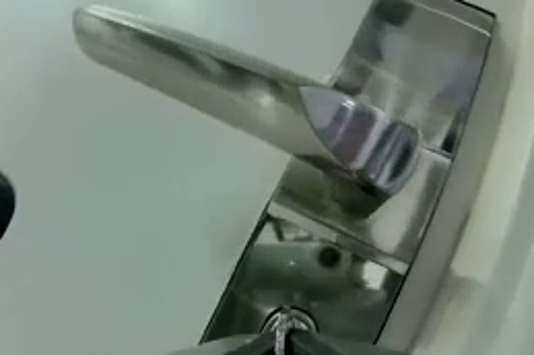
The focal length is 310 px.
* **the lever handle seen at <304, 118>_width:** 2.0 centimetres
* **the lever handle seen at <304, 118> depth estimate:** 7.7 centimetres
